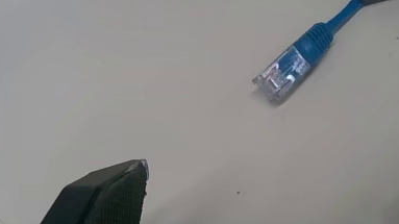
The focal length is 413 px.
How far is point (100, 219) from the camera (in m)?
0.072
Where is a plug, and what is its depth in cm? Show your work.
Position in the image: (283, 72)
Opposite edges: (286, 50), (307, 73)
Apparent span = sqrt((307 - 286)^2 + (73 - 50)^2) = 31 px
Physical span: about 1.2 cm
Depth = focal length * physical span / apparent span = 413 * 1.2 / 31 = 16.0 cm
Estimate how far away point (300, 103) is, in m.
0.154
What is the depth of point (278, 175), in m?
0.137
